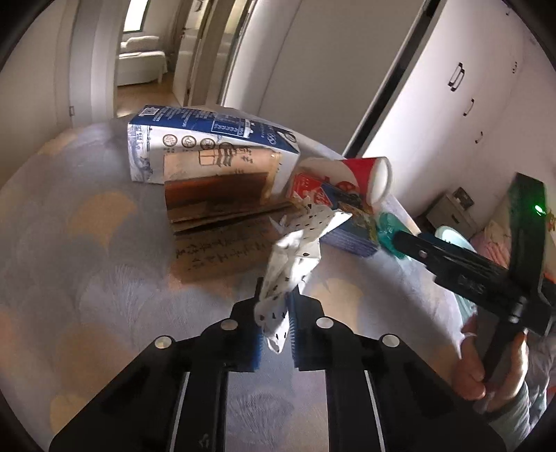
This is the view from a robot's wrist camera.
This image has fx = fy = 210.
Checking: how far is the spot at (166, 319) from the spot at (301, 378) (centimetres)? approx. 9 centimetres
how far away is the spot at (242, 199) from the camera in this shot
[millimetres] approx. 158 millimetres
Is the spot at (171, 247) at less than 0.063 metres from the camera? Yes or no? no
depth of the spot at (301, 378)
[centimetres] approx. 10 centimetres
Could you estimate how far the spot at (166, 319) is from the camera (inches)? approx. 4 inches
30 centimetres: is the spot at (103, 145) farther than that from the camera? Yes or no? no
